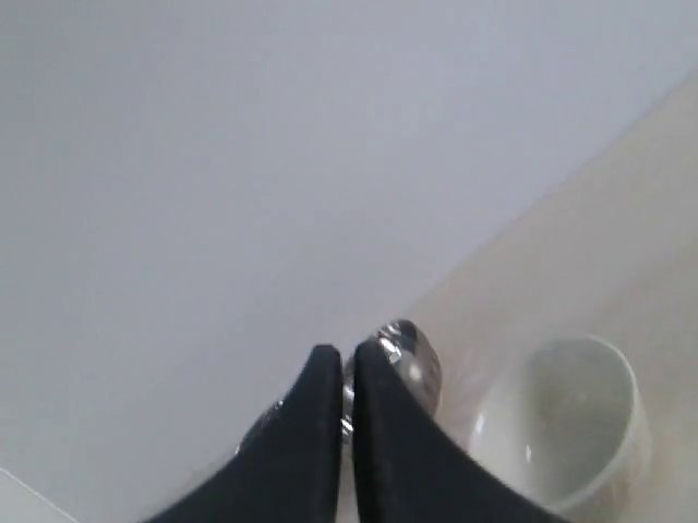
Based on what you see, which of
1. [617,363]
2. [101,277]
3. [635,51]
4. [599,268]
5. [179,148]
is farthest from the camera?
[101,277]

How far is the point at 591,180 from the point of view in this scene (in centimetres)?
62.3

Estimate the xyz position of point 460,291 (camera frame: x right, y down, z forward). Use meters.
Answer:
(0.143, 0.066, 0.679)

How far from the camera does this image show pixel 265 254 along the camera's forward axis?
2.428ft

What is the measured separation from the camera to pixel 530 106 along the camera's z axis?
62.4 centimetres

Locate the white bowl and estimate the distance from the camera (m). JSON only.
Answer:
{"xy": [567, 418], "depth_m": 0.407}

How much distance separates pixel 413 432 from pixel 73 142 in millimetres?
704

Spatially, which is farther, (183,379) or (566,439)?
(183,379)

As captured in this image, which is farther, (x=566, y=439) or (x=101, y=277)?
(x=101, y=277)

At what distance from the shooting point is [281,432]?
80mm

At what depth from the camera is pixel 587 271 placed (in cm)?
51.3

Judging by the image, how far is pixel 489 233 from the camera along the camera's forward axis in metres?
0.70

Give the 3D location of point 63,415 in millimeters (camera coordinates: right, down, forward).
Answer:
(-476, 297, 911)

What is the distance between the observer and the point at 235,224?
72.0cm

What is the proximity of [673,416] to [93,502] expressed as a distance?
1.02 metres

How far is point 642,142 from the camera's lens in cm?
59.3

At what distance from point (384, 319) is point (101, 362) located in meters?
0.45

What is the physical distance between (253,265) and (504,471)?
0.45 m

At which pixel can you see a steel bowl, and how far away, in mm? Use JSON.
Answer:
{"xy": [413, 365], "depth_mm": 512}
